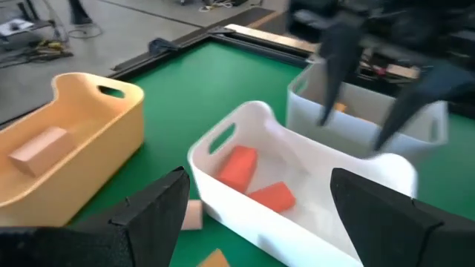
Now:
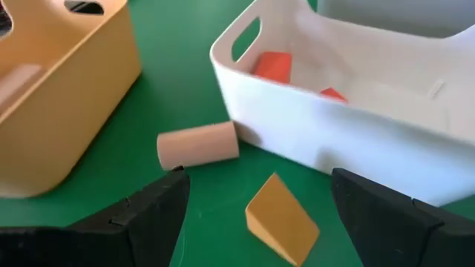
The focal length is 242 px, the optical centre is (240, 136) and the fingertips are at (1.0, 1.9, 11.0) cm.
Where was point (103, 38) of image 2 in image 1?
[120, 123]
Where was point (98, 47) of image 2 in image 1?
[115, 129]
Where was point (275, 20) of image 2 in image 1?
[249, 124]
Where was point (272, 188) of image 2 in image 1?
[215, 262]
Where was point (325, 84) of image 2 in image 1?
[281, 178]
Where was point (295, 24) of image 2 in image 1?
[264, 127]
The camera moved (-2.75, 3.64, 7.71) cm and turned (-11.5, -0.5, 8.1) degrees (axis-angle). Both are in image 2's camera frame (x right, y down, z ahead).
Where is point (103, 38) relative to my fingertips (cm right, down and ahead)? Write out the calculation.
In image 1: (120, 123)
Lens distortion: small
Without the rotation = (120, 123) rotated by (11.5, 0.5, -8.1) degrees = (116, 91)
Shift in y = 91 - 38 = 53 px
Pixels from centre = 91 - 136 = -45 px
Depth = (focal length × move down - pixels from centre × move ahead) / shift = (242 × 3.64 - (-45) × 7.71) / 53 = (880.88 - (-346.95)) / 53 = 1227.83 / 53 = 23.2 cm
Right of the camera ≈ -13.3 cm
Down from the camera ≈ -9.5 cm
Offset = (right, down, depth) - fingertips = (-13.3, -9.5, 23.2) - (1.0, 1.9, 11.0) = (-14.3, -11.4, 12.2) cm
Is that point where the fingertips would close? no
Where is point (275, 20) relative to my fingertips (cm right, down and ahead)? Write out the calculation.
In image 1: (249, 124)
Lens distortion: small
Without the rotation = (249, 124) rotated by (11.5, 0.5, -8.1) degrees = (246, 73)
Shift in y = 73 - 20 = 53 px
Pixels from centre = 73 - 136 = -63 px
Depth = (focal length × move down - pixels from centre × move ahead) / shift = (242 × 3.64 - (-63) × 7.71) / 53 = (880.88 - (-485.73)) / 53 = 1366.61 / 53 = 25.8 cm
Right of the camera = (x - centre x) × depth / focal length = (275 - 240) × 25.8 / 242 = 3.7 cm
Down from the camera = (y - centre y) × depth / focal length = (20 - 136) × 25.8 / 242 = -12.4 cm
Offset = (right, down, depth) - fingertips = (3.7, -12.4, 25.8) - (1.0, 1.9, 11.0) = (2.7, -14.3, 14.8) cm
Is that point where the fingertips would close? no
